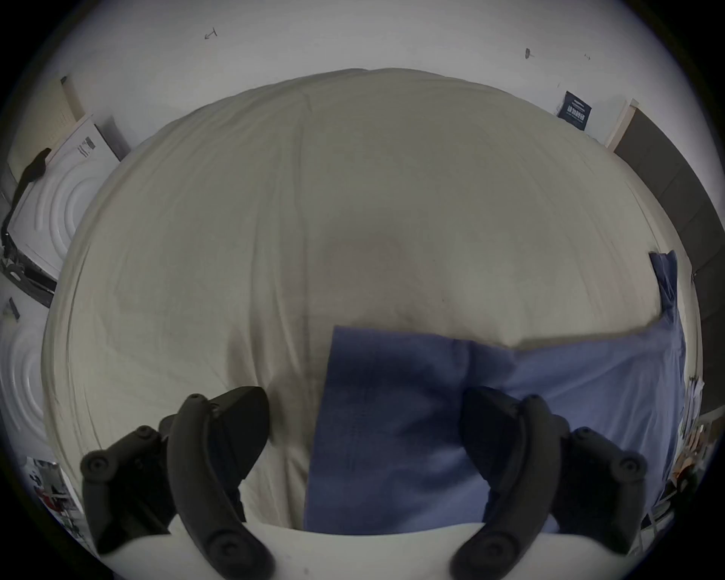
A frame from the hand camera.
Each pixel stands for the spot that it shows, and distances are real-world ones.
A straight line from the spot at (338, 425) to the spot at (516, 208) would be 197 mm long.
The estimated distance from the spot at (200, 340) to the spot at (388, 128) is 254 mm.
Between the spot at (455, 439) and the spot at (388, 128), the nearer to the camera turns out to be the spot at (455, 439).
